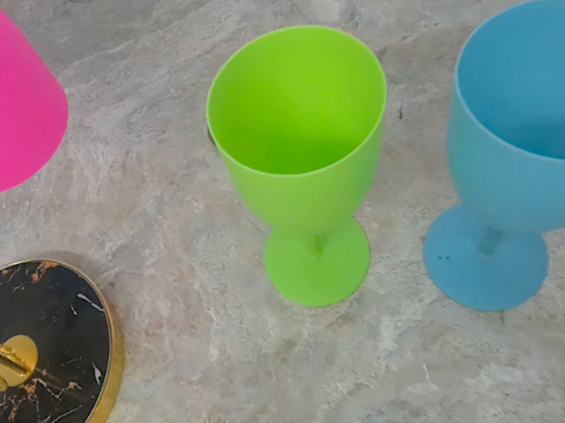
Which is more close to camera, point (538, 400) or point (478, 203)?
point (478, 203)
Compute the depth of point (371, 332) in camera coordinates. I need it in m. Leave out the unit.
0.377
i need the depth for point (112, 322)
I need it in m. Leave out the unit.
0.376
